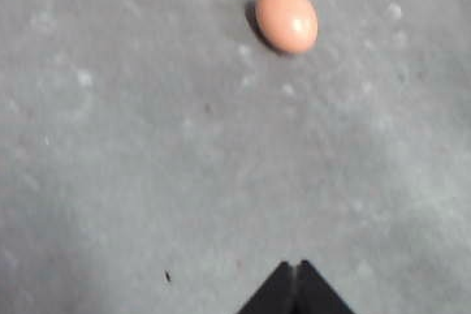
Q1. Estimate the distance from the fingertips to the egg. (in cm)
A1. 34.5cm.

